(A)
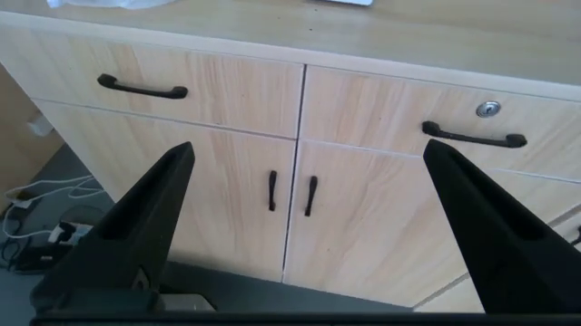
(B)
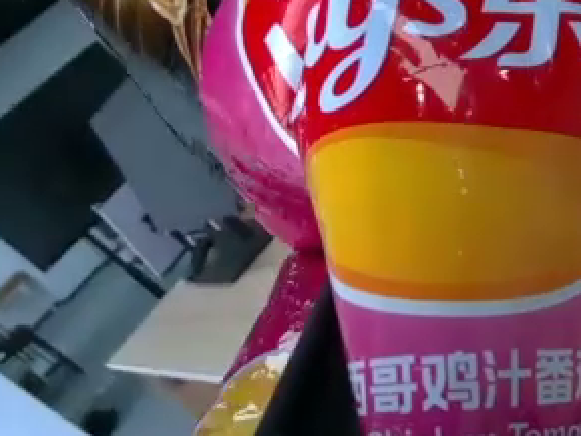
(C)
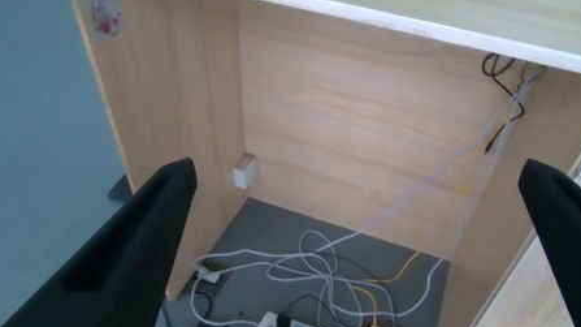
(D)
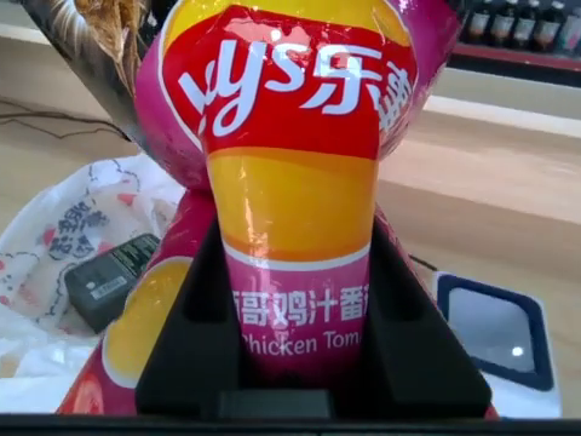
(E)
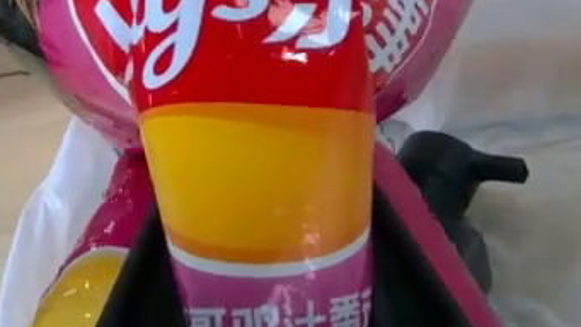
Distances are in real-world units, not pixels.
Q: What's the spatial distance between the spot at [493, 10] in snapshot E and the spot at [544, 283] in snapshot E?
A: 92 mm
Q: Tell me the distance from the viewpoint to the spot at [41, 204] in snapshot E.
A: 207 mm
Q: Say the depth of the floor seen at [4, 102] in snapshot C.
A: 1902 mm
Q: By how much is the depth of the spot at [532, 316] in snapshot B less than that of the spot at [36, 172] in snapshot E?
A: 293 mm
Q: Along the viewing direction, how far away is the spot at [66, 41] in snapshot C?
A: 2187 mm
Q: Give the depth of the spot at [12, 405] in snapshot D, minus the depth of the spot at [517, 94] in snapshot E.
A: 48 mm
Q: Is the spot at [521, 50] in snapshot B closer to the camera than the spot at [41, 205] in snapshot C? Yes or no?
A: yes
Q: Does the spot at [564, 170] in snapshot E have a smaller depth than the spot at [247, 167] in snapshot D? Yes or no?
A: no
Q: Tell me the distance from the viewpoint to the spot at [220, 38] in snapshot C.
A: 1079 mm
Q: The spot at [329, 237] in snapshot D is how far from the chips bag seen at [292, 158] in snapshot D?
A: 16 mm
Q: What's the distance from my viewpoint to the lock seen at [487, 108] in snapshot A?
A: 359 mm
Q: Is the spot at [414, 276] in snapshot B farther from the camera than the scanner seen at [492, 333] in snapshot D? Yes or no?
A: no
